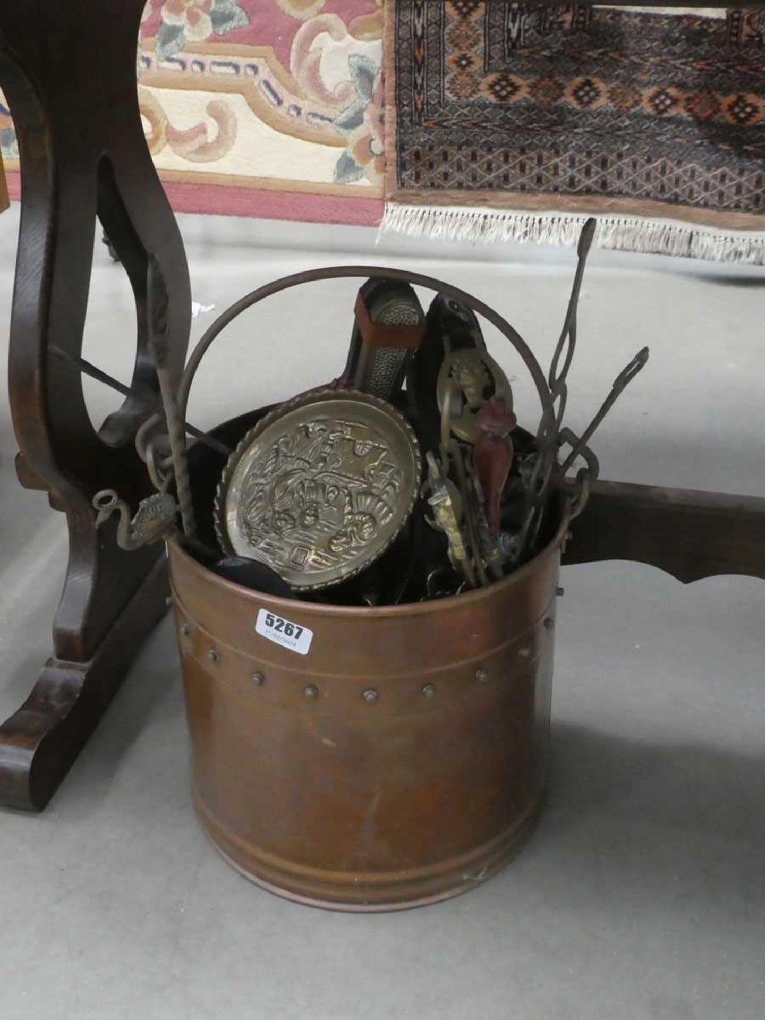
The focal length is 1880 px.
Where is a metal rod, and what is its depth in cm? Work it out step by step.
Location: (168, 390)
Edge pixels: (150, 255), (189, 536)
Apparent span = √((189 − 150)² + (536 − 255)²) = 284 px
True span ≈ 21.8 cm
Depth = focal length × true span / apparent span = 1880 × 21.8 / 284 = 144.3 cm
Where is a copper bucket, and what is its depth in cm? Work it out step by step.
Location: (367, 715)
Edge pixels: (352, 909), (398, 271)
Apparent span = √((398 − 352)² + (909 − 271)²) = 640 px
True span ≈ 50.3 cm
Depth = focal length × true span / apparent span = 1880 × 50.3 / 640 = 147.8 cm
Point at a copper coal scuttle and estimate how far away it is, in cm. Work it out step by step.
Location: (370, 599)
Edge pixels: (349, 905), (395, 272)
Apparent span = √((395 − 349)² + (905 − 272)²) = 635 px
True span ≈ 50.8 cm
Depth = focal length × true span / apparent span = 1880 × 50.8 / 635 = 150.4 cm
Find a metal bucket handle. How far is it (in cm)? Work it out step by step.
Location: (380, 274)
Edge pixels: (217, 317), (520, 336)
Apparent span = √((520 − 217)² + (336 − 317)²) = 304 px
True span ≈ 23.6 cm
Depth = focal length × true span / apparent span = 1880 × 23.6 / 304 = 145.9 cm
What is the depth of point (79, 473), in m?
1.69
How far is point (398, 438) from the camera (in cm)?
152.2
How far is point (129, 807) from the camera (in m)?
1.66
